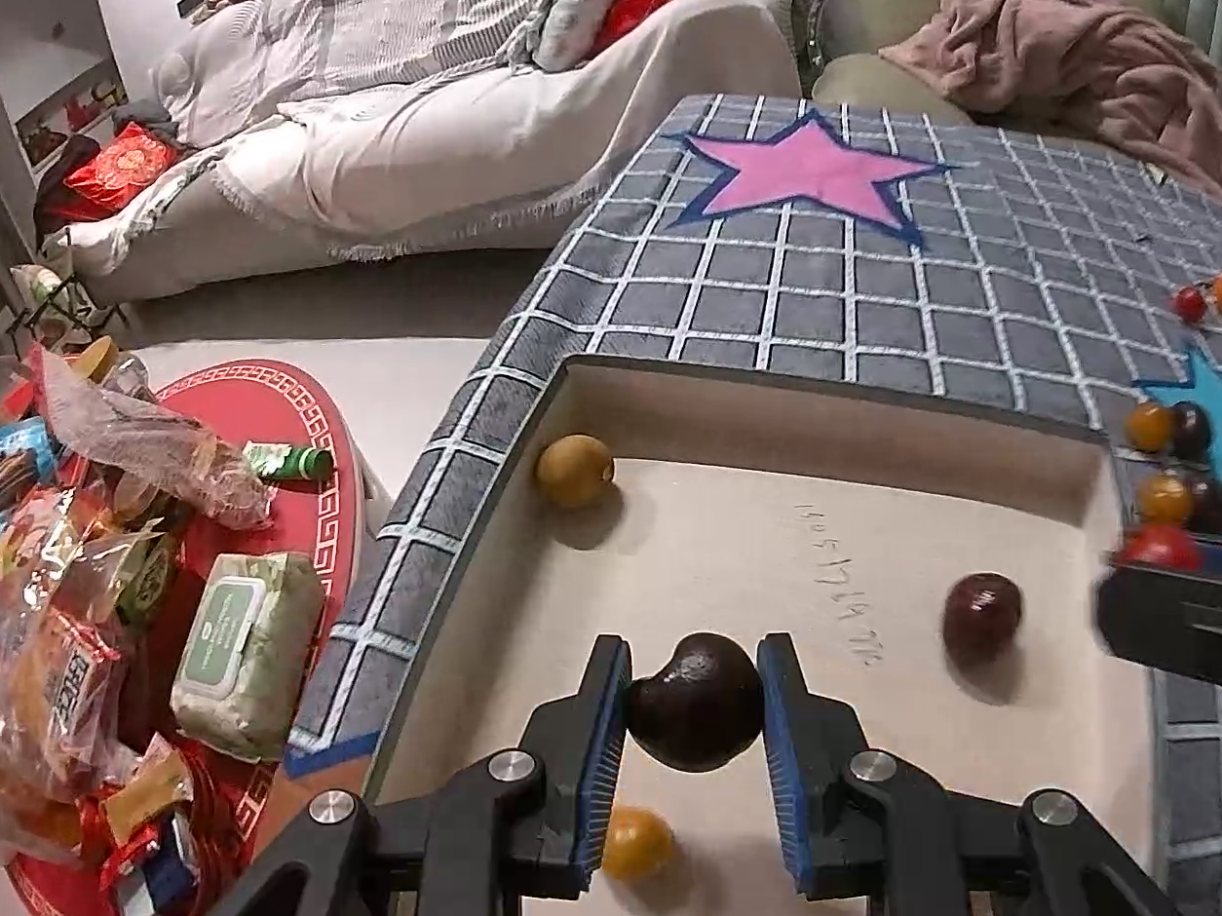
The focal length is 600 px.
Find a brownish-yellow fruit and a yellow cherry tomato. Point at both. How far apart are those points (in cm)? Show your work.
Brownish-yellow fruit: at (574, 471), depth: about 19.9 cm
Yellow cherry tomato: at (637, 843), depth: about 13.1 cm
Difference across the image: about 9.8 cm
Depth difference = 19.9 - 13.1 = 6.8 cm
Total distance = sqrt(difference across the image^2 + depth difference^2) = sqrt(9.8^2 + 6.8^2) = 11.9 cm
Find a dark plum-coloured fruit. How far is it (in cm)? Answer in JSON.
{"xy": [694, 700], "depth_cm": 10.6}
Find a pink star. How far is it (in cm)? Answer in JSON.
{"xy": [811, 169], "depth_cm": 38.7}
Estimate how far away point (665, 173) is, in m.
0.38
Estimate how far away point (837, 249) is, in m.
0.32
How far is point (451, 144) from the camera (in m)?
0.88
